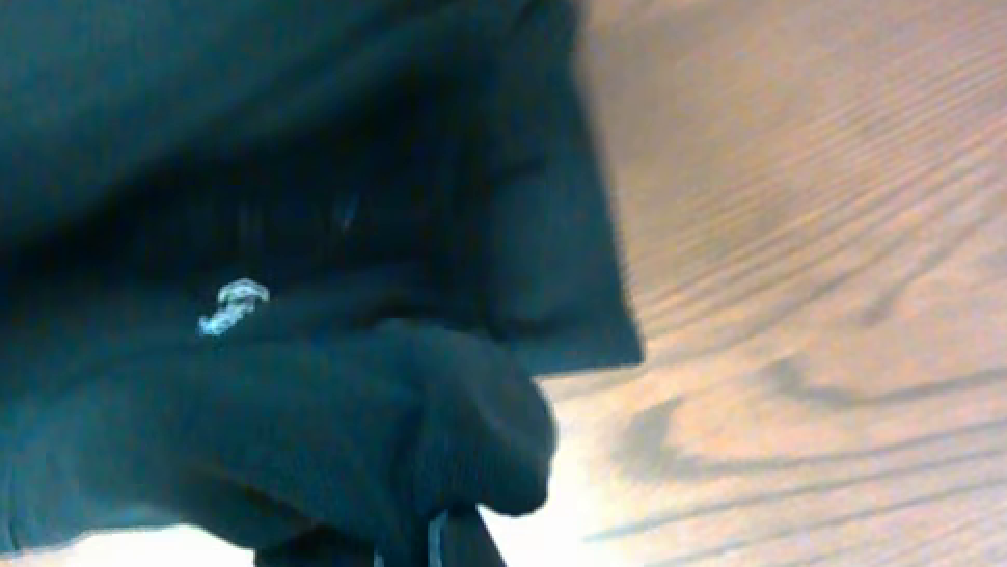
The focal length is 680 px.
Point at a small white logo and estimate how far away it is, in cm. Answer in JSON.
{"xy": [241, 293], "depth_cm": 32.2}
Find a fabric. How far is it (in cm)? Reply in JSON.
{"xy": [30, 77], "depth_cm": 31.9}
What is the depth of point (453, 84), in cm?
33.2
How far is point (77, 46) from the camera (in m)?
0.320
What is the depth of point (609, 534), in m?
0.323
